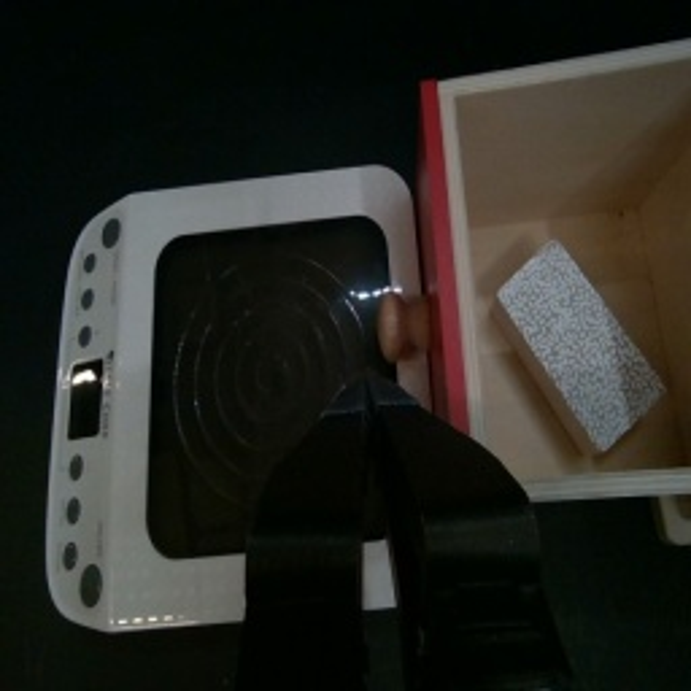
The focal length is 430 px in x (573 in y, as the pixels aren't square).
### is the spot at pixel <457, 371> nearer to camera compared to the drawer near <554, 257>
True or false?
true

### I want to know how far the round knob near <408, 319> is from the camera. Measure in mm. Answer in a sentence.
Along the camera's viewing axis, the round knob near <408, 319> is 179 mm out.

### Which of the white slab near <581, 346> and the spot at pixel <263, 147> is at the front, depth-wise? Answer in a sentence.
Of the two, the white slab near <581, 346> and the spot at pixel <263, 147>, the one nearest the camera is the white slab near <581, 346>.

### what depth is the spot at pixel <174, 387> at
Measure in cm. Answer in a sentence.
The camera is separated from the spot at pixel <174, 387> by 20.1 cm.

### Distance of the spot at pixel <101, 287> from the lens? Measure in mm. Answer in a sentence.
The camera is separated from the spot at pixel <101, 287> by 217 mm.

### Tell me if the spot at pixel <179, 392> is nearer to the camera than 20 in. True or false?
true

